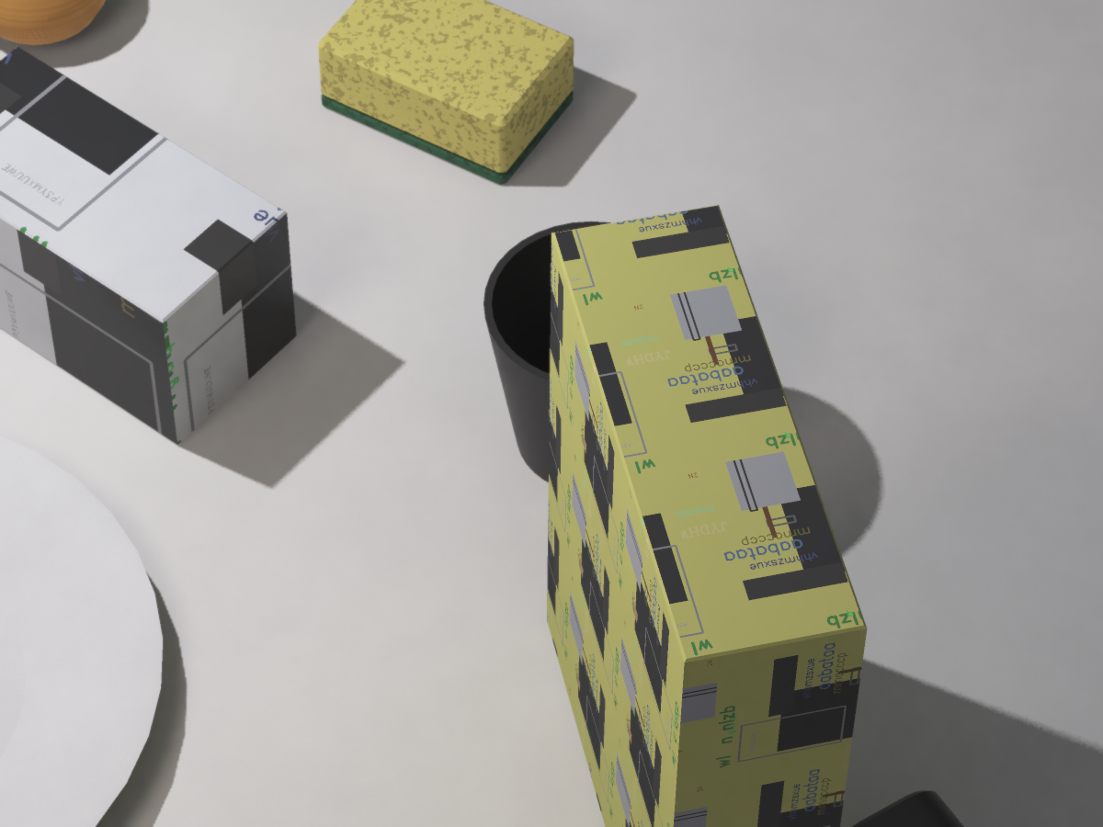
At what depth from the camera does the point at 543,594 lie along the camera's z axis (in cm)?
129.7

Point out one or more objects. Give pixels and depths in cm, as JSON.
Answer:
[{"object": "sponge", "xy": [449, 78], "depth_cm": 140.9}]

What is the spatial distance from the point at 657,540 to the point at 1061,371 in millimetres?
364

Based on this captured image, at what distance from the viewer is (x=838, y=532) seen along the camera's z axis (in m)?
1.316

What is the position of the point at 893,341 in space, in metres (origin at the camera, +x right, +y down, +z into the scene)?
(0.134, -0.028, 1.374)

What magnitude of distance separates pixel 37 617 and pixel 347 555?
0.117m

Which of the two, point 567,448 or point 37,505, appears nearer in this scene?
point 567,448

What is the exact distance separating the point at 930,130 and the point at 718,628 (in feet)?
1.533

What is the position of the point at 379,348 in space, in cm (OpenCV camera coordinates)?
(-6.7, -2.5, 136.9)

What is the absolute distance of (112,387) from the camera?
1343 millimetres

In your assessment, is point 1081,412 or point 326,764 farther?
point 1081,412

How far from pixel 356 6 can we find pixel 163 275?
19.1 centimetres

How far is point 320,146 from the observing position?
1.436 meters

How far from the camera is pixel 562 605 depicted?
1.241m

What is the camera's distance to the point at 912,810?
1.191m

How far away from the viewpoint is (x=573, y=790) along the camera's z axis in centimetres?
124.4

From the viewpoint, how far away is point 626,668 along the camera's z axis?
1.126 metres

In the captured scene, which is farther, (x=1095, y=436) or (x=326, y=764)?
(x=1095, y=436)
